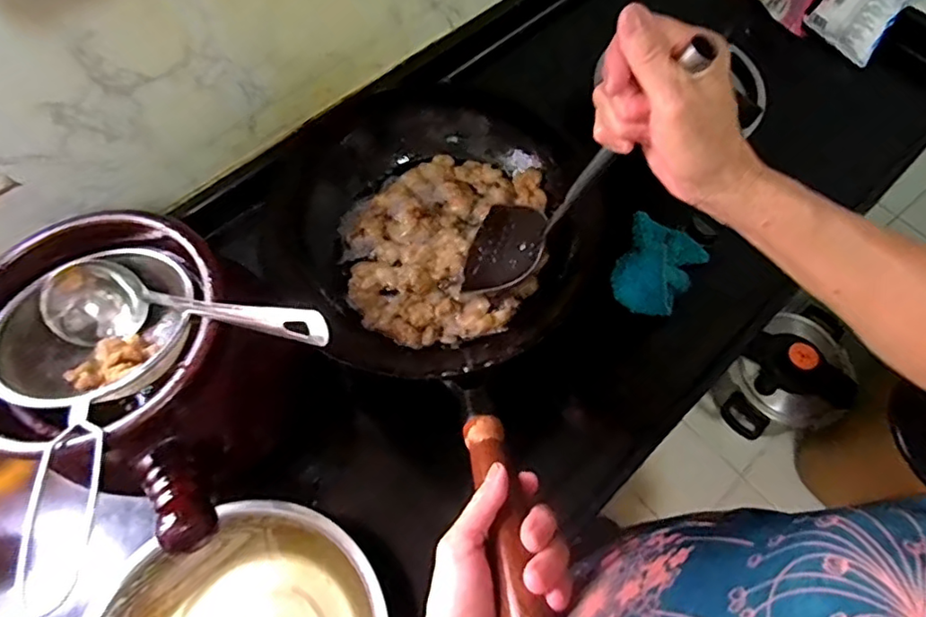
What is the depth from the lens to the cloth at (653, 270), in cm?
66.3
